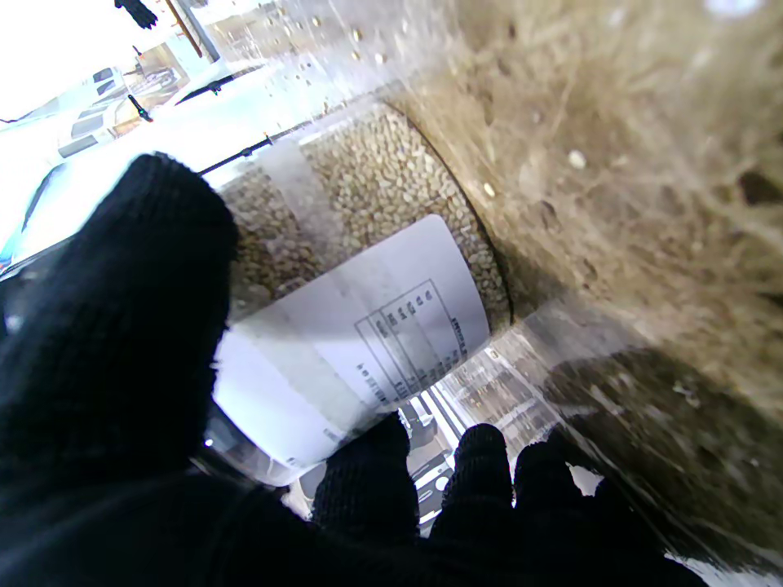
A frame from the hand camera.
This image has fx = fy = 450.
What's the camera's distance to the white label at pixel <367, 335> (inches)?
4.0
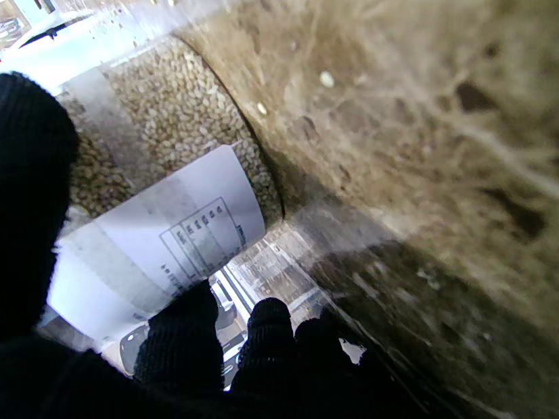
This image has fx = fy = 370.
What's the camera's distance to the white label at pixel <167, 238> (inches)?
3.8
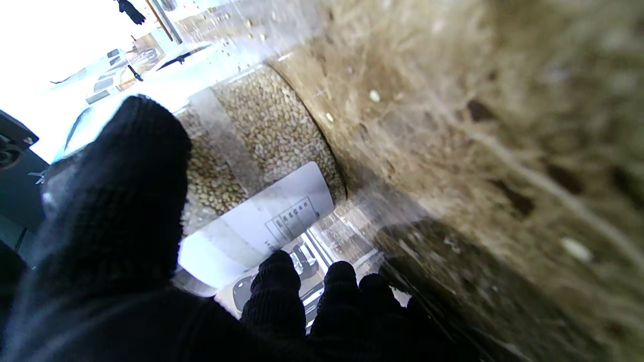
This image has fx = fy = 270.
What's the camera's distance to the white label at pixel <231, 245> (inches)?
3.9
